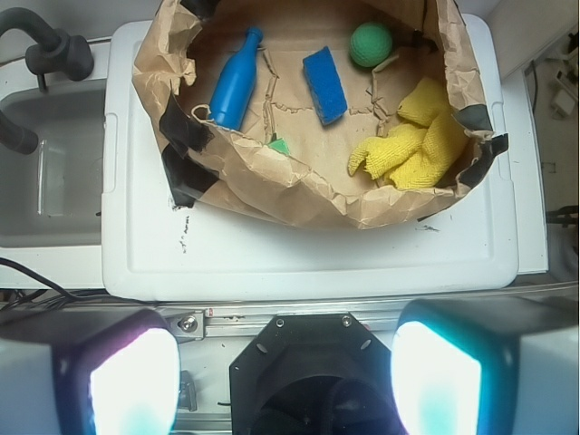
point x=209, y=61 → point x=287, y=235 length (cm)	20.1
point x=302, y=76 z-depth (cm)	31.5
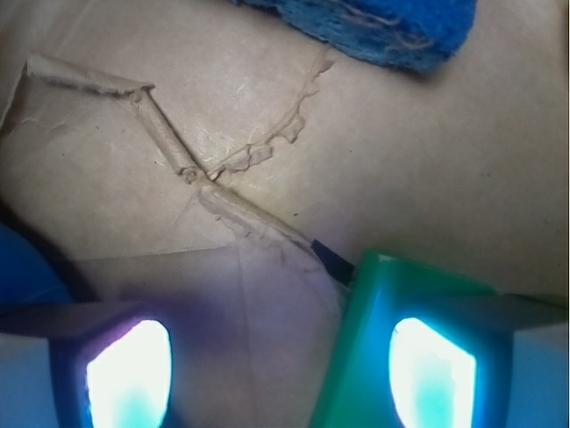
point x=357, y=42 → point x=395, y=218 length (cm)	4.5
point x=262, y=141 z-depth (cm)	7.7
